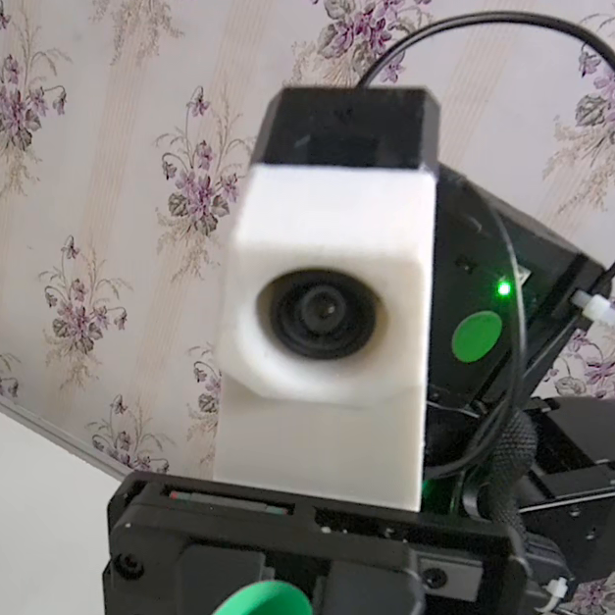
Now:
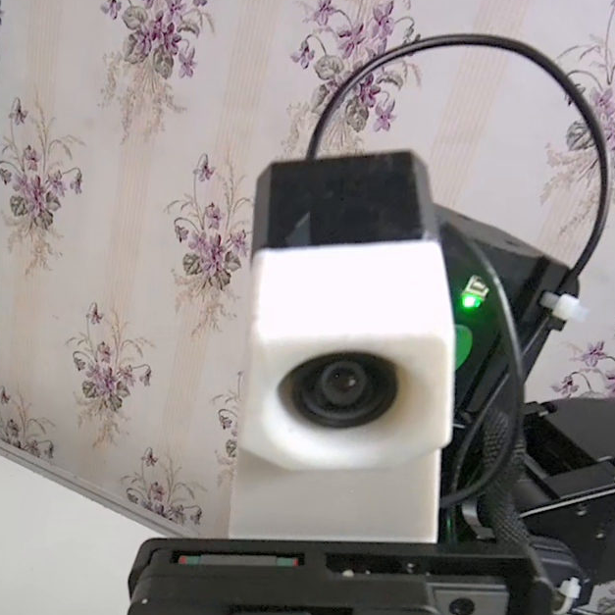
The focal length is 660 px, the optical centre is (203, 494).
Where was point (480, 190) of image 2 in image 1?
[483, 155]
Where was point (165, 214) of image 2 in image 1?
[153, 147]
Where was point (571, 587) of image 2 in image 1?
[558, 586]
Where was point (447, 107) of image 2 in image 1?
[459, 65]
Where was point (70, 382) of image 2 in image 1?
[40, 318]
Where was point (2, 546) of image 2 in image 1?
out of view
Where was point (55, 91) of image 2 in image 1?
out of view
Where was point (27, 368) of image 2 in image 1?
out of view
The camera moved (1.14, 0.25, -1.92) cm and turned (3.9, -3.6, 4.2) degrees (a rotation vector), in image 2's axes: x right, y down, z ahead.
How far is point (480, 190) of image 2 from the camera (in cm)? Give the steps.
In image 1: (483, 155)
Lens distortion: small, but non-square pixels can throw off triangulation
Estimated depth ≈ 62.4 cm
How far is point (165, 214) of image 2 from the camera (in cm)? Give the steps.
In image 1: (153, 147)
Lens distortion: small, but non-square pixels can throw off triangulation
Estimated depth ≈ 75.0 cm
